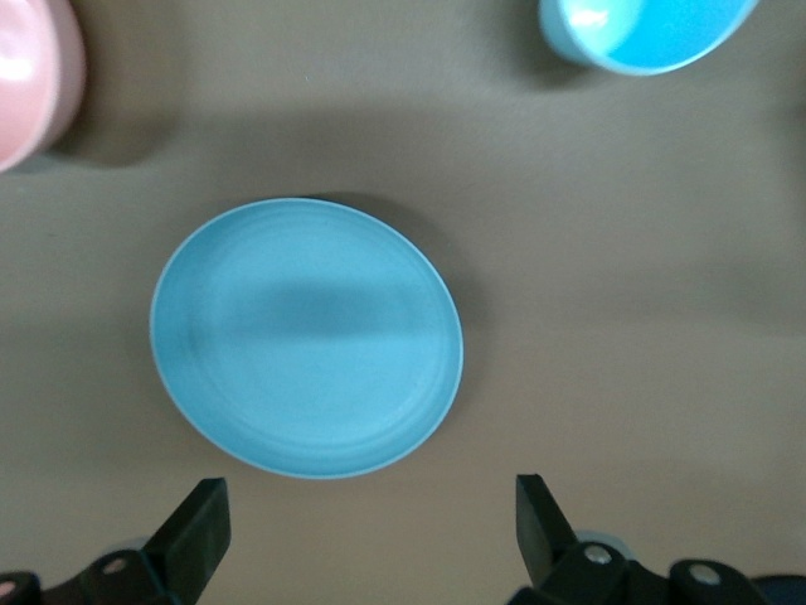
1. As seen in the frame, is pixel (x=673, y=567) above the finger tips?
no
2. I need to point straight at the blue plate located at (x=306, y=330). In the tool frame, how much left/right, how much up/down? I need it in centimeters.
left by 5.5 cm and up by 2.2 cm
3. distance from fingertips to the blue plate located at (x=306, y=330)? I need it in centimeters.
roughly 18.1 cm
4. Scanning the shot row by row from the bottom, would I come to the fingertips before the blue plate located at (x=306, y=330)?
yes
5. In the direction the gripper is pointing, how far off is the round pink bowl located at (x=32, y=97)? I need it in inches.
roughly 5.0 in
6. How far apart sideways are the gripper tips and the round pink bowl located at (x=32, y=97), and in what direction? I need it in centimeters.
left by 19.7 cm
